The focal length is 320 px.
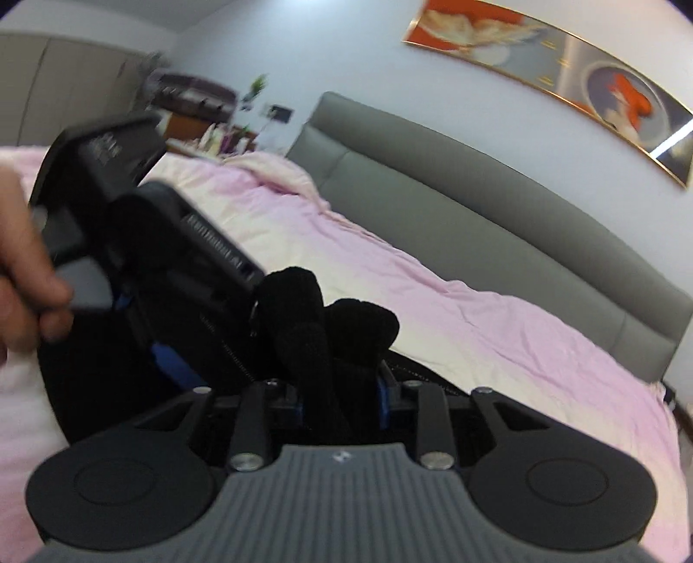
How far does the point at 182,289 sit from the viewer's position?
13.6 cm

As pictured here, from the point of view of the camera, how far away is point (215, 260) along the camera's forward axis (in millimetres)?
134

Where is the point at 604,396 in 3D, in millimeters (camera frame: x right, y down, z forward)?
(546, 218, 486)

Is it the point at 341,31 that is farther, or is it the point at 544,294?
the point at 341,31

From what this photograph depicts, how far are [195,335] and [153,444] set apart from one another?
9.4 centimetres

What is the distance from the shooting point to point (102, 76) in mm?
1821

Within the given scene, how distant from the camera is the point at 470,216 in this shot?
1073 millimetres

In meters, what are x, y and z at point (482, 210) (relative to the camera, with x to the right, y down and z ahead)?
(0.504, -0.292, 1.069)

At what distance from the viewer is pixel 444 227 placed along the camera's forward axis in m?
1.08

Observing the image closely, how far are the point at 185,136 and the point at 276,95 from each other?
0.61 metres

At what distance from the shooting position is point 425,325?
51.6 cm

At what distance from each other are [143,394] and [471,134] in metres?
1.42

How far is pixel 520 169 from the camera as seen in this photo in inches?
43.53

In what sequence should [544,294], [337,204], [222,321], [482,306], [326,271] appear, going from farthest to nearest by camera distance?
[337,204]
[544,294]
[482,306]
[326,271]
[222,321]

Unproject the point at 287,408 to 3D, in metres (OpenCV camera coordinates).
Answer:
(-0.016, 0.034, 0.090)

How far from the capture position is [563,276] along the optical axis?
92.5 cm

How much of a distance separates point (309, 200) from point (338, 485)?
0.95 m

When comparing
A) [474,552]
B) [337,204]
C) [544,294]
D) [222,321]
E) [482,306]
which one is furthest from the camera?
[337,204]

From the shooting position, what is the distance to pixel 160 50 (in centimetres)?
212.0

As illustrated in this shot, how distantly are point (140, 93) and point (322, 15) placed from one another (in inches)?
78.08

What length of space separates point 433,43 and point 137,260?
1664 mm

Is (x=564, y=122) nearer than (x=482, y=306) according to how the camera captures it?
No

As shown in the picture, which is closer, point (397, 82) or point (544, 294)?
point (544, 294)
